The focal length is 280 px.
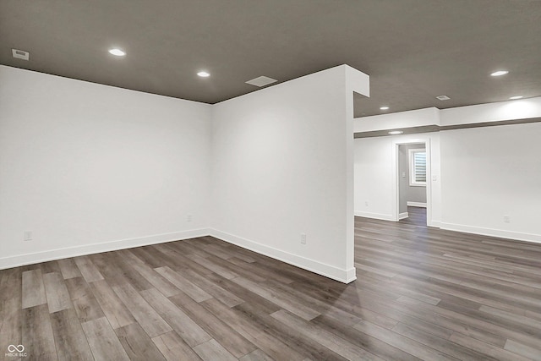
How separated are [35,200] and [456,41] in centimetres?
540

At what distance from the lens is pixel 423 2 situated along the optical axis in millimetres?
2090

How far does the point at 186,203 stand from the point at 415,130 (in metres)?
5.25

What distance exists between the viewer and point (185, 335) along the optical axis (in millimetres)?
2207

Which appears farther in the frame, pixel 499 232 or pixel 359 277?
pixel 499 232

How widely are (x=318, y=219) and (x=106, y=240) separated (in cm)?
334

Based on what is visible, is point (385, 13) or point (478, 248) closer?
point (385, 13)

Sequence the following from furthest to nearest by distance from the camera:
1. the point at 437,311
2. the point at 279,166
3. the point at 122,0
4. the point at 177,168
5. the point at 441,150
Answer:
the point at 441,150
the point at 177,168
the point at 279,166
the point at 437,311
the point at 122,0

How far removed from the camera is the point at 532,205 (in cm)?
526

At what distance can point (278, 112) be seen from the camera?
414 centimetres

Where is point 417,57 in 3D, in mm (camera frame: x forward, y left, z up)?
(3133, -1645, 1374)

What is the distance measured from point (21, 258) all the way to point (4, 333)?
2003mm

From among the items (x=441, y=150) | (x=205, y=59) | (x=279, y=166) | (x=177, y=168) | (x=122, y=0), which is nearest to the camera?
(x=122, y=0)

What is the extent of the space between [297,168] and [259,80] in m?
1.36

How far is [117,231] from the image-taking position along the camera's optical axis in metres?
4.53

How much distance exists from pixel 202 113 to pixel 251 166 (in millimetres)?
1703

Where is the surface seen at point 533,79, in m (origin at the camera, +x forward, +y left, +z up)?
(3.87, -3.65, 1.39)

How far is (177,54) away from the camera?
313cm

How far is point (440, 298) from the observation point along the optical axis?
2902 millimetres

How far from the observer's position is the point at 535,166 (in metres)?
5.22

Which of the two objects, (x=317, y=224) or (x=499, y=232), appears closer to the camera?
(x=317, y=224)

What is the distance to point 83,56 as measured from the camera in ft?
10.5

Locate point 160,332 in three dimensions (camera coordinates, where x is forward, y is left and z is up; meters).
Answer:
(2.23, 0.88, -1.21)
